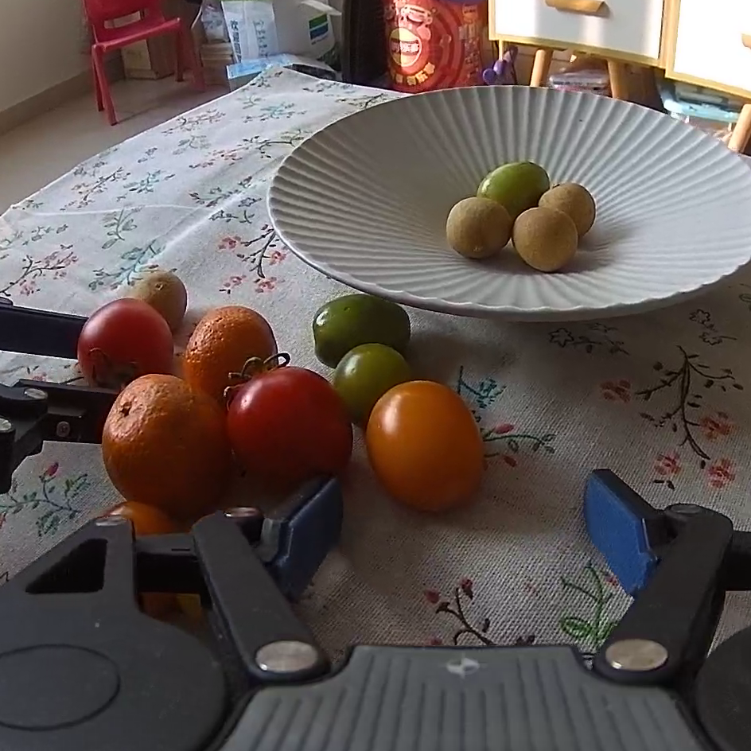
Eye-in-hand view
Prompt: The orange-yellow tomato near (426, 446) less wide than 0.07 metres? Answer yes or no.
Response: yes

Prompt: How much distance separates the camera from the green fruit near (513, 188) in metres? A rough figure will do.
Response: ~0.25 metres

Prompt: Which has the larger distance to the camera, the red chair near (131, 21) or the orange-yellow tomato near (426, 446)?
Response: the red chair

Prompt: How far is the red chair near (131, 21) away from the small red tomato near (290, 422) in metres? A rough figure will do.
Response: ~2.13 metres

